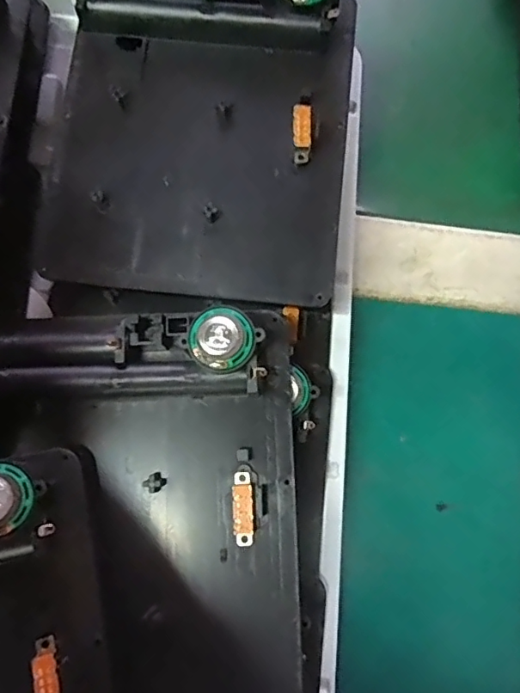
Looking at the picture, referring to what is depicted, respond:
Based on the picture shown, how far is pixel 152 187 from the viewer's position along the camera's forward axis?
20.2cm

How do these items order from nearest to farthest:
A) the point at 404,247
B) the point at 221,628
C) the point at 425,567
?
the point at 221,628 → the point at 425,567 → the point at 404,247

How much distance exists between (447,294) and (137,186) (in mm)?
148

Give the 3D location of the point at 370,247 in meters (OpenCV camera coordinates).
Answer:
(0.052, -0.047, 0.249)

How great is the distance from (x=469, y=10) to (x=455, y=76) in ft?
0.136

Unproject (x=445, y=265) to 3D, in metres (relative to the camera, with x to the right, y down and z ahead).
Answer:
(0.088, -0.038, 0.251)

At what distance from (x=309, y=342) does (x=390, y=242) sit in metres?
0.070

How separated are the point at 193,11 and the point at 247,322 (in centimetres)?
12.6

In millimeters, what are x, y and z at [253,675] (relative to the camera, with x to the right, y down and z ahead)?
(-2, 107, 170)

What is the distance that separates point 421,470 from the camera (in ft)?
0.762

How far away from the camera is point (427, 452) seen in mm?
234

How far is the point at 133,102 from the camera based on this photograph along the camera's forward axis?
0.208m

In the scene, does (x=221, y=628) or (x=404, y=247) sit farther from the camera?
(x=404, y=247)

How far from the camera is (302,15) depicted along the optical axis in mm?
203

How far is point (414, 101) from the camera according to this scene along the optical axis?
280 mm

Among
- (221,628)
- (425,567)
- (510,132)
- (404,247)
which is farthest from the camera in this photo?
(510,132)

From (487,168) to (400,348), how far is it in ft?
0.360

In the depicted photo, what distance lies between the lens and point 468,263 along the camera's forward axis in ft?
0.828

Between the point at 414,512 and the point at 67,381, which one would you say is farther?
the point at 414,512

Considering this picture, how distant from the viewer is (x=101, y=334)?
18.3 cm

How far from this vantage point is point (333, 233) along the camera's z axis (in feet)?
0.655

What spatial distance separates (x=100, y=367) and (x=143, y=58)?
126 mm

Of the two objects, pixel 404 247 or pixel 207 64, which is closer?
pixel 207 64
